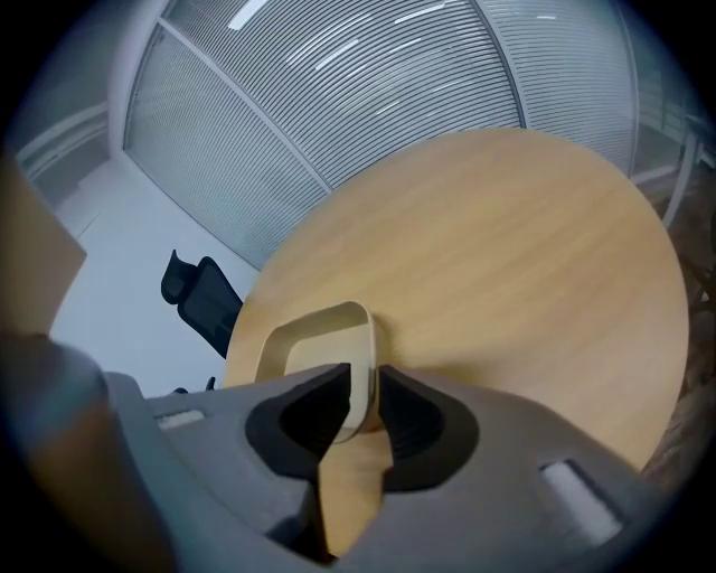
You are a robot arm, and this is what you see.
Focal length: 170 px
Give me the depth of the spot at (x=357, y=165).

Estimated at 0.853 m.

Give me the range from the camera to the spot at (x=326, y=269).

About 0.388 m from the camera.

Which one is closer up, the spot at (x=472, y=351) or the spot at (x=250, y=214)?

The spot at (x=472, y=351) is nearer.

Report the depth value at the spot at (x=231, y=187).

I'd say 0.965 m.

